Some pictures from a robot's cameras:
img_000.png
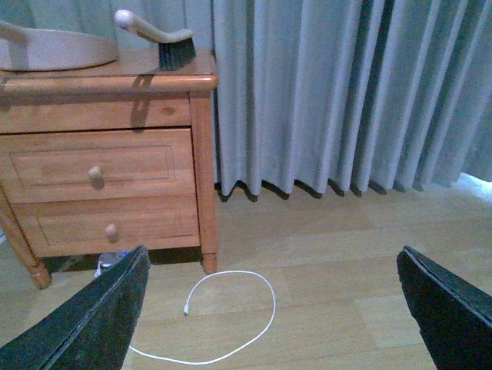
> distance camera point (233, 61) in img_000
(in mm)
Somewhere near 849 mm.
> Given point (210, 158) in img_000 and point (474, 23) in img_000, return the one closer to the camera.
Point (210, 158) in img_000, I think.
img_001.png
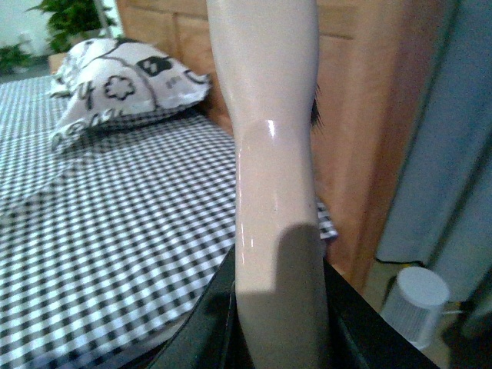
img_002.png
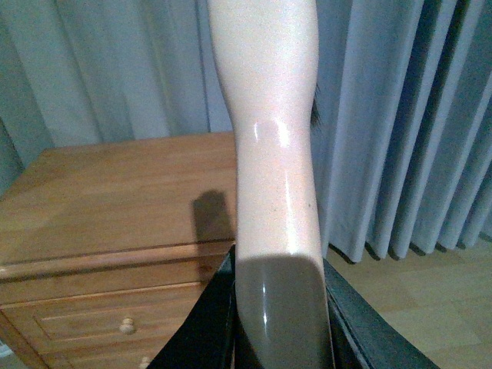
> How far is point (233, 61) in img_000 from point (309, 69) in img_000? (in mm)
Looks like 225 mm.
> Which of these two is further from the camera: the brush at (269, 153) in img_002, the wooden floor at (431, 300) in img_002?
Looks like the wooden floor.
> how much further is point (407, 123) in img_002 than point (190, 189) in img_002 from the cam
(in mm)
211 mm.
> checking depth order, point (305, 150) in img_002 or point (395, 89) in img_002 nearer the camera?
Pretty sure it's point (305, 150) in img_002.
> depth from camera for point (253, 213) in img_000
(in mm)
Maybe 1101 mm.
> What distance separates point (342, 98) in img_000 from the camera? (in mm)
The depth is 909 mm.
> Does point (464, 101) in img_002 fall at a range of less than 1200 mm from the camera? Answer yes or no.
yes
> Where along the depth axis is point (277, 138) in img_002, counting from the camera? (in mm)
Roughly 87 mm from the viewpoint.
